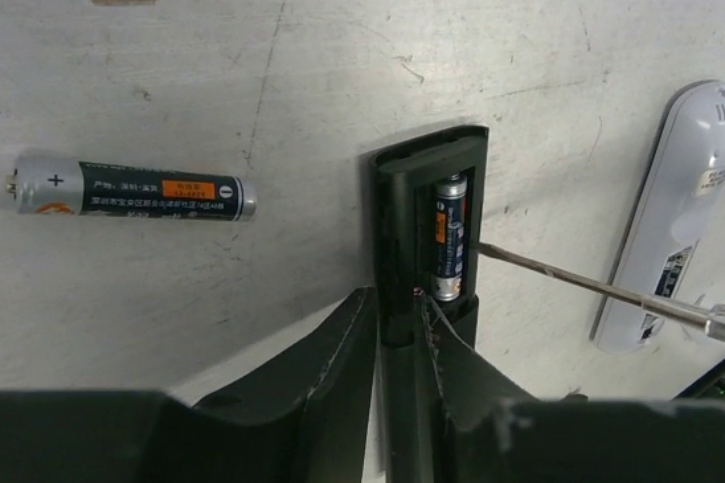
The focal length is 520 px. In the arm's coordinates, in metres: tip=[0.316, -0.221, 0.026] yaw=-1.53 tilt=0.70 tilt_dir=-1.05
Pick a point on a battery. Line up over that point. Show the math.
Battery: at (45, 184)
Spot straight below the gripper: (391, 301)
Gap right in the picture: about -0.069 m
Gap up in the picture: about 0.057 m
Picture right, in the arm's axes = (cos(yaw), sin(yaw)) = (cos(-1.53), sin(-1.53)) = (0.041, -0.999)
Picture up, in the arm's axes = (-sin(yaw), cos(yaw)) = (0.999, 0.041)
Move = gap right * picture right + gap up * picture up = -0.069 * (0.041, -0.999) + 0.057 * (0.999, 0.041) = (0.054, 0.071) m
Target = tip + move = (0.316, -0.221) + (0.054, 0.071) = (0.370, -0.150) m
Length of the move = sqrt(0.054^2 + 0.071^2) = 0.089 m
Lined up before the move (within 0.02 m)? 0.089 >= 0.02, so no
